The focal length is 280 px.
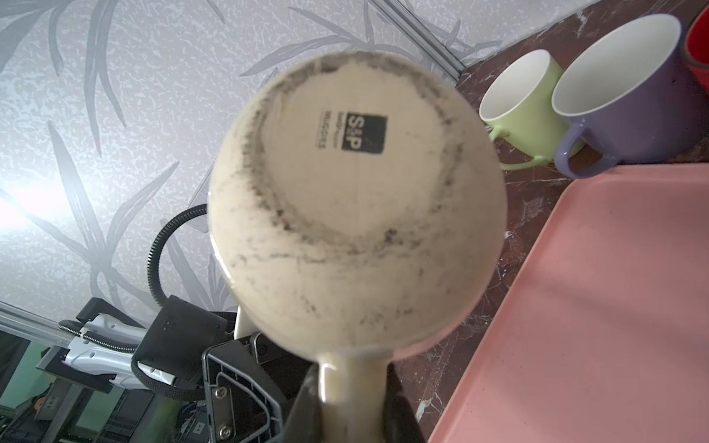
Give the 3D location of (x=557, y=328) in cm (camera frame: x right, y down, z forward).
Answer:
(18.3, 9.0, 26.1)

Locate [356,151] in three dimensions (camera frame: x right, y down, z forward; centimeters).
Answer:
(0.0, -1.6, 6.6)

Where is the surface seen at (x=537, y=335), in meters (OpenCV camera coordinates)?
(0.172, 0.101, 0.272)

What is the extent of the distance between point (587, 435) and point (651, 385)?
5.4 cm

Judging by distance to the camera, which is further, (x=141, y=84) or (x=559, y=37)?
(x=141, y=84)

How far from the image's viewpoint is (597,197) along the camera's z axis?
0.285 metres

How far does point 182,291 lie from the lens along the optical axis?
703 mm

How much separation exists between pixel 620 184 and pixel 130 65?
2.783 feet

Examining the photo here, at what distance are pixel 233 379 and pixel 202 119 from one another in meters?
0.637

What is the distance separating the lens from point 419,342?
0.072m

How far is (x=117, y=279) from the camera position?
0.659 metres

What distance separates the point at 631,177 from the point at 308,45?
2.175 ft

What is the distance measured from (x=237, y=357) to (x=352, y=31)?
74.4 cm

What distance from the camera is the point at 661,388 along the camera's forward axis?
193mm

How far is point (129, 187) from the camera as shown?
63.2 cm

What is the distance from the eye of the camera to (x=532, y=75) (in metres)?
0.322

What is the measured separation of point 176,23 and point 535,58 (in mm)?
697

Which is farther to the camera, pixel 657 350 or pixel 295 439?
pixel 657 350

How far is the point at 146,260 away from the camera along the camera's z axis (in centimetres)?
66.8

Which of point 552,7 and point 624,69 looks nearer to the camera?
point 624,69

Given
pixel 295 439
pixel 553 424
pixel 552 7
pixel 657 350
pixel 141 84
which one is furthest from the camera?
pixel 141 84

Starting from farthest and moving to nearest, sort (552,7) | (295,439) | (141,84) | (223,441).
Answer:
(141,84), (552,7), (223,441), (295,439)

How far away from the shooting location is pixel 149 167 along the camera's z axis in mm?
636
